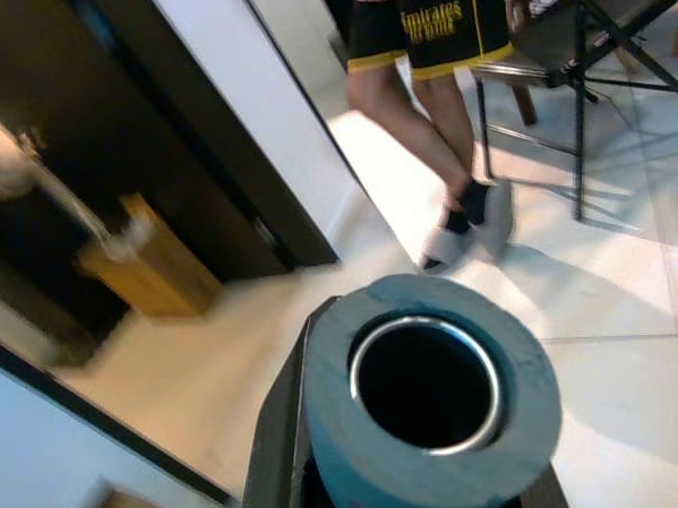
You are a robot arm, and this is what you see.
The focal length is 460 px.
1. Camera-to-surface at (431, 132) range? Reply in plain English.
1143 millimetres, roughly.
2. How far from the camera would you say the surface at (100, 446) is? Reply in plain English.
903 millimetres.
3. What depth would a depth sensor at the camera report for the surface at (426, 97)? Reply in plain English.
It's roughly 1125 millimetres from the lens.
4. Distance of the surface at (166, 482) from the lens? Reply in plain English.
987 millimetres from the camera.
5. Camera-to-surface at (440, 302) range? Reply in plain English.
I'd estimate 67 millimetres.
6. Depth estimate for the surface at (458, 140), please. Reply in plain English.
It's roughly 1156 millimetres from the lens.
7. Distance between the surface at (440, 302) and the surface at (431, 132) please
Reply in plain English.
That's roughly 1143 millimetres.
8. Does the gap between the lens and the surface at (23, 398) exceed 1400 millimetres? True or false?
false
